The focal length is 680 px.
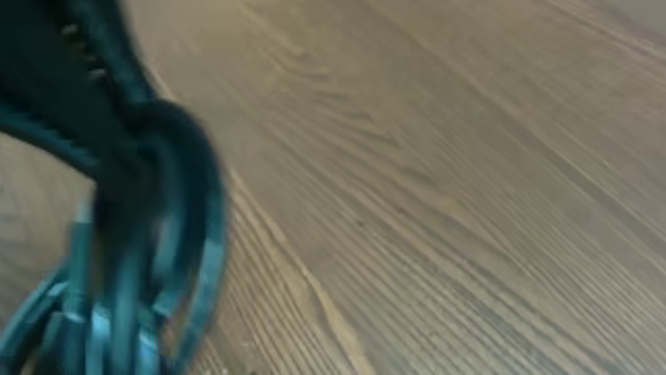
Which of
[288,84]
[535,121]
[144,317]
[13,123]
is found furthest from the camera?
[288,84]

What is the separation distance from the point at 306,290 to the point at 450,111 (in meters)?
0.203

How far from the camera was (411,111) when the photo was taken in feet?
1.859

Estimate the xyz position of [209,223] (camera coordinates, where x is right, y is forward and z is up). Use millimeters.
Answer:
(-27, 142, -8)

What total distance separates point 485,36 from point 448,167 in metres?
0.162

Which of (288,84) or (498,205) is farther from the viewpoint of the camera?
(288,84)

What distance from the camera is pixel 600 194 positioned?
50.5cm

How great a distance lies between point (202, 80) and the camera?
1.966 ft

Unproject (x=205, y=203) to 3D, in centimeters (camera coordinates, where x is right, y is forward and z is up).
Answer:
(-2.8, 14.7, -0.4)

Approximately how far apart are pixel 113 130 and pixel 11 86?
3.6 cm

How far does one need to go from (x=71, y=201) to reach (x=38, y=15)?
387mm

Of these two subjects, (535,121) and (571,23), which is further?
(571,23)

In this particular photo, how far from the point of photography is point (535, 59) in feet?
1.973

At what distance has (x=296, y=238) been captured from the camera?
1.591 feet

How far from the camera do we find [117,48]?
16.9 centimetres

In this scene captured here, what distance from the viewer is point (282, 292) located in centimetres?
45.6

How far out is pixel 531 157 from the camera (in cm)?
53.0

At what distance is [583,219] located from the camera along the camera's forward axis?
19.33 inches

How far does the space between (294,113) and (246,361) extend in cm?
22.7

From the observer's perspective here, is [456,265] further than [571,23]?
No

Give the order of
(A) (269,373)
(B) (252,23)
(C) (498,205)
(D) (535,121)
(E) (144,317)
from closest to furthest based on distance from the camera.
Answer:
(E) (144,317), (A) (269,373), (C) (498,205), (D) (535,121), (B) (252,23)

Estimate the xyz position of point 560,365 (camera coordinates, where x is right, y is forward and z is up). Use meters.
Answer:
(0.137, 0.419, -0.109)

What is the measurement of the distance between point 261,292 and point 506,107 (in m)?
0.255
